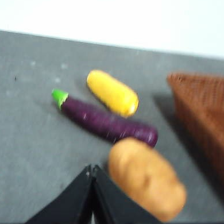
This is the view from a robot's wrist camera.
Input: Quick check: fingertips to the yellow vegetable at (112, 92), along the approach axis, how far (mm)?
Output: 307 mm ahead.
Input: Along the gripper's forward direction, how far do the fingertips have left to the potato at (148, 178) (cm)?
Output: Close to 9.3 cm.
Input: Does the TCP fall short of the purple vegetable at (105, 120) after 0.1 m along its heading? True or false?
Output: true
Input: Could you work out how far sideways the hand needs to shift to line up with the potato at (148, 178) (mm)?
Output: Close to 52 mm to the right.
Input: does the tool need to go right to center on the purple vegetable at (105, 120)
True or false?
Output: true
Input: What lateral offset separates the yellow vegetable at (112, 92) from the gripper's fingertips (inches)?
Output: 1.3 in to the right to line up with the yellow vegetable at (112, 92).
